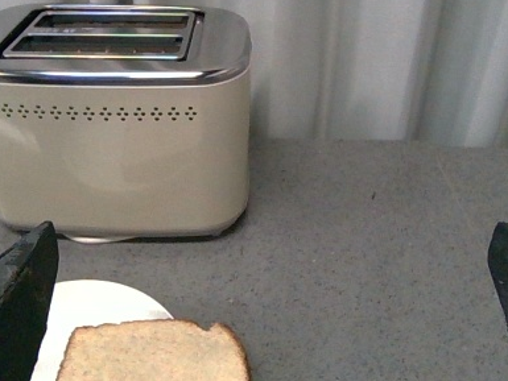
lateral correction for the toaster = left
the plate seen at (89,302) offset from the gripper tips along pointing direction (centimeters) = 21.8
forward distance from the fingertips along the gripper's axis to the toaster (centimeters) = 28.6
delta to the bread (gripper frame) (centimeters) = left: 6.1, then down: 25.9, then forward: 14.4
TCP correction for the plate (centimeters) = left: 11.5, then down: 27.4
